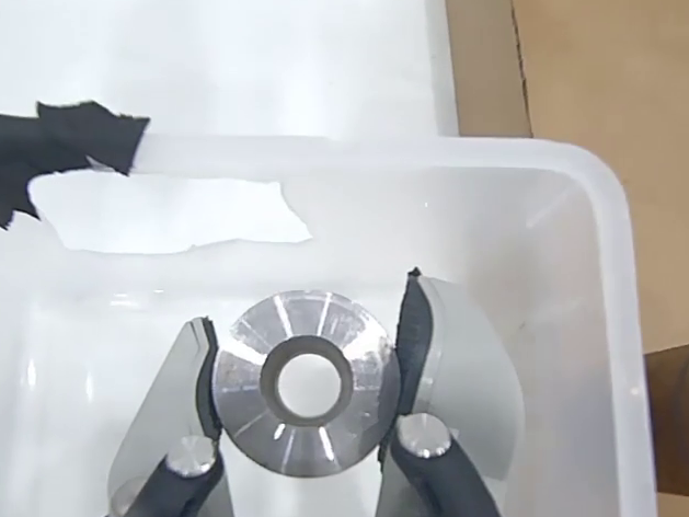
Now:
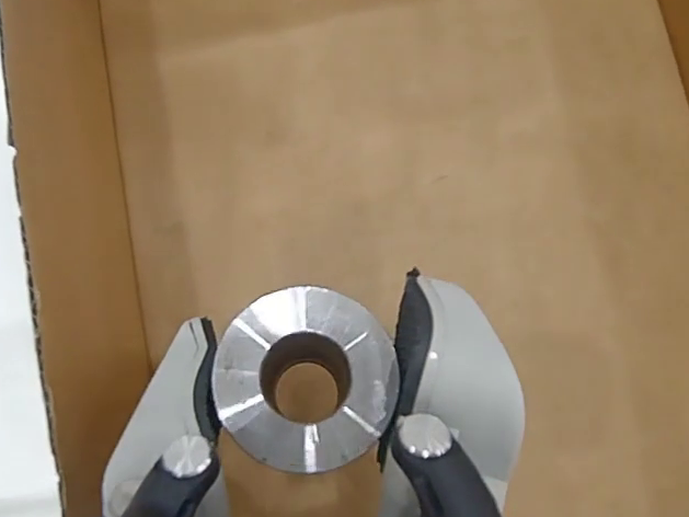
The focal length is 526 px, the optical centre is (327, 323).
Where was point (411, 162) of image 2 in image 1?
[661, 83]
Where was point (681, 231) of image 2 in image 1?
out of view
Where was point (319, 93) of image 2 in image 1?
[600, 25]
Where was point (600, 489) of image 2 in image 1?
out of view
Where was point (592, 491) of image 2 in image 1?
out of view
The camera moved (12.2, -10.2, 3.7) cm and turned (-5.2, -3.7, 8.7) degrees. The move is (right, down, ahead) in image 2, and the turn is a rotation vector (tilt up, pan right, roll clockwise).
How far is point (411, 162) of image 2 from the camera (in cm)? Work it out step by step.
In image 1: (661, 83)
Lens distortion: too large to triangulate
Depth ≈ 17.7 cm
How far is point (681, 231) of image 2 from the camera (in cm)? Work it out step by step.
In image 1: out of view, so can't triangulate
Depth ≈ 17.1 cm
